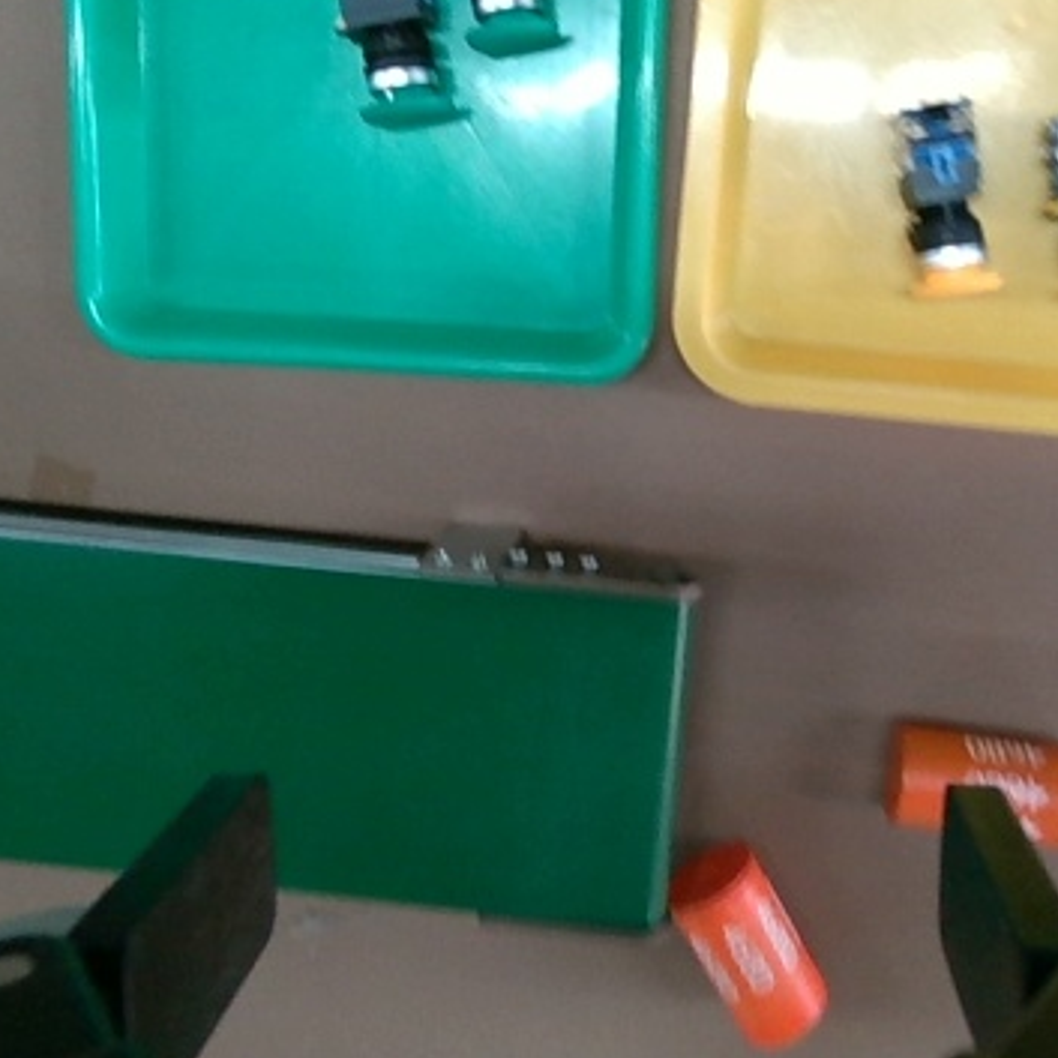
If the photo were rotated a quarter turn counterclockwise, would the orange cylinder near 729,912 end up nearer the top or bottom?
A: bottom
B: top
B: top

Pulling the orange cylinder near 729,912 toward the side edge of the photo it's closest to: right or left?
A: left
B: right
B: right

